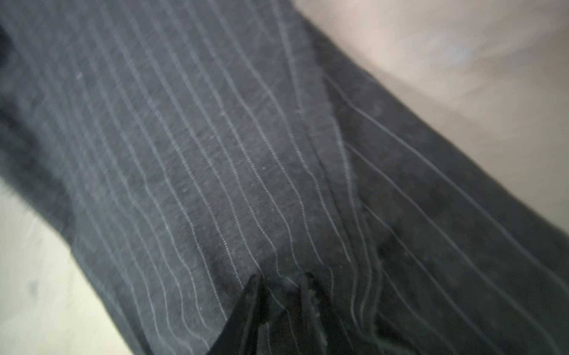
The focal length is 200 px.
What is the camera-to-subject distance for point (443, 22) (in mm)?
77

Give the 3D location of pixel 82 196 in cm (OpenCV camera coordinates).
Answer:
(-13.6, 1.4, 13.6)

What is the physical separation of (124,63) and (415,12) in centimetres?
13.9

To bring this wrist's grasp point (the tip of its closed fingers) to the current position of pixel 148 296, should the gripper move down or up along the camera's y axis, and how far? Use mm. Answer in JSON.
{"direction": "down", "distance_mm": 23}

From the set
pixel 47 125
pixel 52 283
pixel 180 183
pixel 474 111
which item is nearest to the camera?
pixel 474 111

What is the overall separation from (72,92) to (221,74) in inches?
4.14

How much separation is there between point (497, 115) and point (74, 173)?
22.7 centimetres

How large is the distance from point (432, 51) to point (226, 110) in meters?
0.09

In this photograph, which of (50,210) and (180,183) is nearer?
(180,183)

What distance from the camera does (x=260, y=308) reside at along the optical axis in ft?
0.29

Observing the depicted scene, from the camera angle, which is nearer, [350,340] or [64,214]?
[350,340]

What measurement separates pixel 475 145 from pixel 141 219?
16.3cm

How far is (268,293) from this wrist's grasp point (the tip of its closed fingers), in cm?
0.7

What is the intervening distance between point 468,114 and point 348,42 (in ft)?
0.17

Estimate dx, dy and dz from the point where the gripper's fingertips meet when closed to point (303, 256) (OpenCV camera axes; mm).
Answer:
(12, -14, 1)

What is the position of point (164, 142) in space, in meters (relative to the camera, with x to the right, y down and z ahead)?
(-0.059, -0.015, 0.101)

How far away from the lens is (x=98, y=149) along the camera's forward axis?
0.12m

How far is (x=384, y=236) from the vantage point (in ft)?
0.28

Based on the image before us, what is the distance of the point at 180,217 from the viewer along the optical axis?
105 millimetres

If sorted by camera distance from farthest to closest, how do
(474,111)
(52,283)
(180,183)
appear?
(52,283), (180,183), (474,111)

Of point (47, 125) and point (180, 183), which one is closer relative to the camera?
point (180, 183)

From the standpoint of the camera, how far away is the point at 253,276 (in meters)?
0.09

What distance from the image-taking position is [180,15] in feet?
0.30

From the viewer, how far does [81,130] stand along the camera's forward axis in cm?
12.1

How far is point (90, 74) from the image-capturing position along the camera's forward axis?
0.11 m

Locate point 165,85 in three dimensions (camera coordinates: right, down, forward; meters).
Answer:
(-0.057, -0.041, 0.097)

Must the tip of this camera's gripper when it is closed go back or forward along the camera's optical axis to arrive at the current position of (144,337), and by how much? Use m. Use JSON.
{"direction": "forward", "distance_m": 0.041}
